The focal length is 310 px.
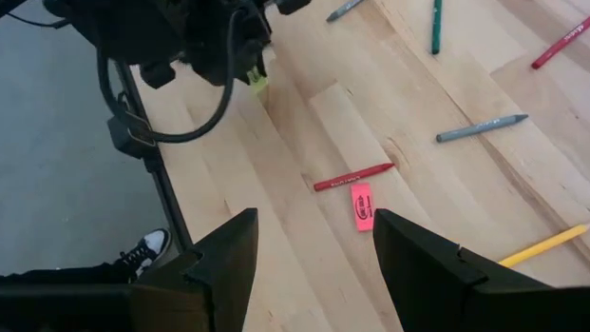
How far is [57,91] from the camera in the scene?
65.39 inches

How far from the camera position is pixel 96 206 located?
1.386 m

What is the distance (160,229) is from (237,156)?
1.065 meters

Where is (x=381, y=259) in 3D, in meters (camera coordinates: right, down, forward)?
(0.028, 0.030, 0.100)

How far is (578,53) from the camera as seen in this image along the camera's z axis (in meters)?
0.320

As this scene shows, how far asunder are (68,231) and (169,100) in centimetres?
134.8

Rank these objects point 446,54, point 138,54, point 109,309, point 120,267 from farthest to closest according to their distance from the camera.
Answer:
point 120,267, point 446,54, point 138,54, point 109,309

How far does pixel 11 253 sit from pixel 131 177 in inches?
27.36

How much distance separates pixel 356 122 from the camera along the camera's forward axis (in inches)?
13.89

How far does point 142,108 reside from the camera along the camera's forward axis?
431mm

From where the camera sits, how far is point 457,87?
0.338m

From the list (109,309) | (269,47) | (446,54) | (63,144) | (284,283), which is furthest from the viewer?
(63,144)

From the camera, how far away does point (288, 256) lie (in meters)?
0.328

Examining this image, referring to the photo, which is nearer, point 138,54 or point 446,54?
point 138,54

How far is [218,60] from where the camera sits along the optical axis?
246 millimetres

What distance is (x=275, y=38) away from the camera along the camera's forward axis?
412 millimetres

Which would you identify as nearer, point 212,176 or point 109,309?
point 109,309

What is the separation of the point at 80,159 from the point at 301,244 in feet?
5.175

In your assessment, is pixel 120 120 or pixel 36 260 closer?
pixel 120 120

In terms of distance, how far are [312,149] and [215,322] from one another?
0.300m

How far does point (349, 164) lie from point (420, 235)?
0.851 ft

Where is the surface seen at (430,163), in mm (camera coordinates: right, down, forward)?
(141, -3, 322)

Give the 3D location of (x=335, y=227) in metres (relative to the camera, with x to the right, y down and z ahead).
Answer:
(0.043, 0.065, 0.325)
